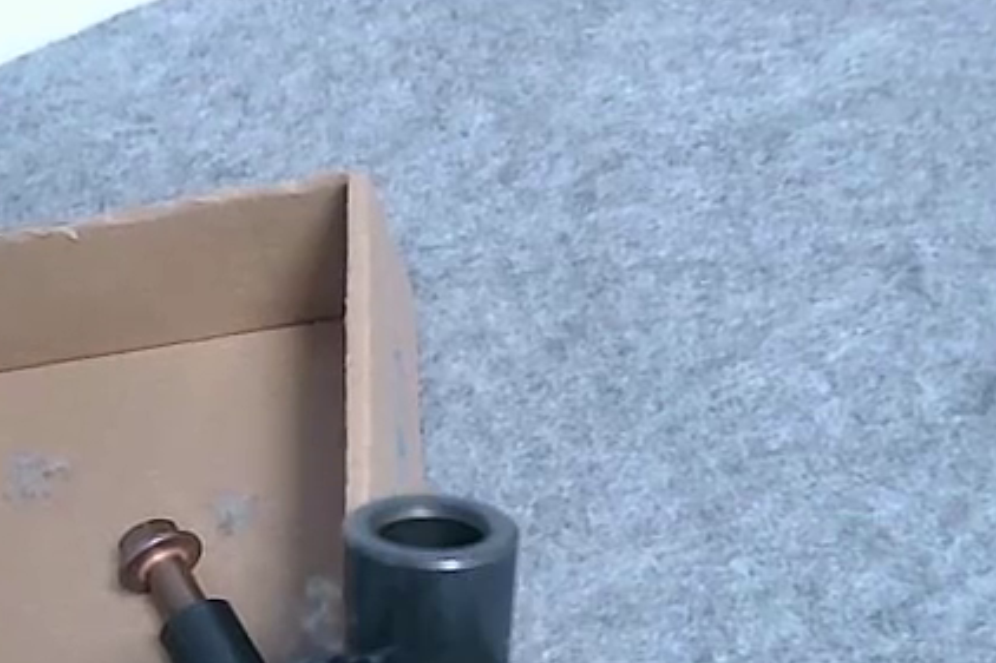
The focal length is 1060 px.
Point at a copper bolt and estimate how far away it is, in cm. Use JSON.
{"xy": [159, 555], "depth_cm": 25.4}
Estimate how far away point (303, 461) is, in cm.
27.6
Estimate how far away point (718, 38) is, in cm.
32.2
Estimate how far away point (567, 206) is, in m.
0.302
